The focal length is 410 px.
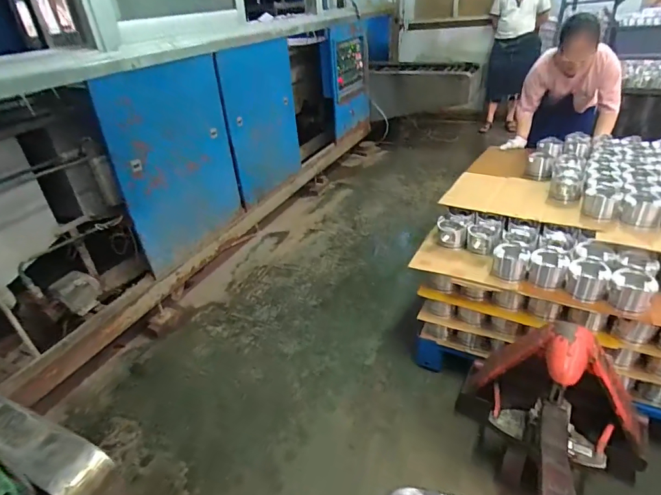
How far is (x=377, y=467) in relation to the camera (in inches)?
54.62

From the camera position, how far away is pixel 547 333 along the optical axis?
1151 millimetres

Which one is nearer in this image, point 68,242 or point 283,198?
point 68,242

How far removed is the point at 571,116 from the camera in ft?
6.987

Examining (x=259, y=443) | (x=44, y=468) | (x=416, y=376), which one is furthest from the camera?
(x=416, y=376)

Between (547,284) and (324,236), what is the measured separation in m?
1.457

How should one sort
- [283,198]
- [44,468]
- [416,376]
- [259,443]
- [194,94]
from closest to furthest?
[44,468] → [259,443] → [416,376] → [194,94] → [283,198]

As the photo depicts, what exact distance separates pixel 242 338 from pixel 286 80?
1490 millimetres

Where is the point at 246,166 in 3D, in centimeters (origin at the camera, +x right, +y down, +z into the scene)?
(-47.2, -45.9, 230.7)

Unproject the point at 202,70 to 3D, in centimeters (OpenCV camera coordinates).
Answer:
(-57.7, -79.7, 183.7)

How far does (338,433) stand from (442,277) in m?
0.663

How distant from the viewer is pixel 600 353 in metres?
1.132

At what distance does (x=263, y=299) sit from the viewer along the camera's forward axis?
213.0 cm

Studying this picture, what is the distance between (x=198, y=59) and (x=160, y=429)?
1531 millimetres

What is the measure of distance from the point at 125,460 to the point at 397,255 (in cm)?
167.3

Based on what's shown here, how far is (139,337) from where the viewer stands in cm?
188.8

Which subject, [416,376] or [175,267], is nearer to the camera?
[416,376]

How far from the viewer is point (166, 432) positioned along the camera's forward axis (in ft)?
5.004

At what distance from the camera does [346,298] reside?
6.597 ft

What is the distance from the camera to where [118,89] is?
1501 millimetres

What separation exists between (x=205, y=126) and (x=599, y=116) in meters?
1.948

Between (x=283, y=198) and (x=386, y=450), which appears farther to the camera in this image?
(x=283, y=198)

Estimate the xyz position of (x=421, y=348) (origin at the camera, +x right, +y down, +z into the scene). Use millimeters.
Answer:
(356, 395, 1602)
